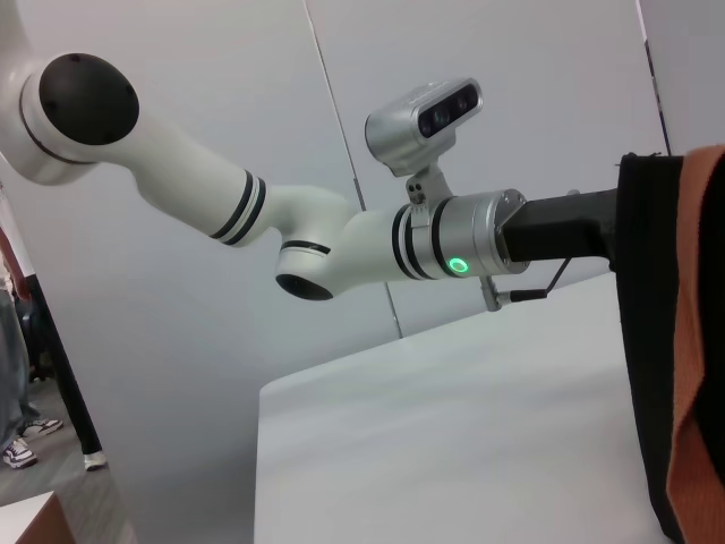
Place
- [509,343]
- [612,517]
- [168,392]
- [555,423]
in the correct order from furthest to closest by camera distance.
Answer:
[168,392] → [509,343] → [555,423] → [612,517]

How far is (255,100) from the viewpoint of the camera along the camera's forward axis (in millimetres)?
812

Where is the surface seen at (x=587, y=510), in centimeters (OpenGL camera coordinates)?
(12.5, -13.6, -39.9)

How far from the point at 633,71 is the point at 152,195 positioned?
63.5cm

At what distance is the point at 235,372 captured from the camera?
85.2 centimetres

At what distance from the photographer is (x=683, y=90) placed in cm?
84.4

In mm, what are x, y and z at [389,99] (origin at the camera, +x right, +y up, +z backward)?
(23, 212, -834)

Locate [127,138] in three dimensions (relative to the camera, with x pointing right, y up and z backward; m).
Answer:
(-0.175, 0.097, -0.498)

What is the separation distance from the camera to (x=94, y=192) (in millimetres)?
801

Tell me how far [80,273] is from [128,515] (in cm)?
30.6

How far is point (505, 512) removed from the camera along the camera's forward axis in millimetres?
419

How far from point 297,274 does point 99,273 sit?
348mm

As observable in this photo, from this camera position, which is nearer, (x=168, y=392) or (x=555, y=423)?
(x=555, y=423)

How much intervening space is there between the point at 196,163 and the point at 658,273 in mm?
364

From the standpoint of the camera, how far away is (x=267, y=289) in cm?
84.5

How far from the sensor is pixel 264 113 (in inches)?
32.14

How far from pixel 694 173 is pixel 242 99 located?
62.8 centimetres

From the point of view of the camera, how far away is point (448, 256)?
50.7cm

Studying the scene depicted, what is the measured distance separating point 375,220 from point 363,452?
190 millimetres

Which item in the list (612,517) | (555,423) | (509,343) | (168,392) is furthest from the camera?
(168,392)

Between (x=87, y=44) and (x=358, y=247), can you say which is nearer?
(x=358, y=247)

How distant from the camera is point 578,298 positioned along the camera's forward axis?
81.9cm
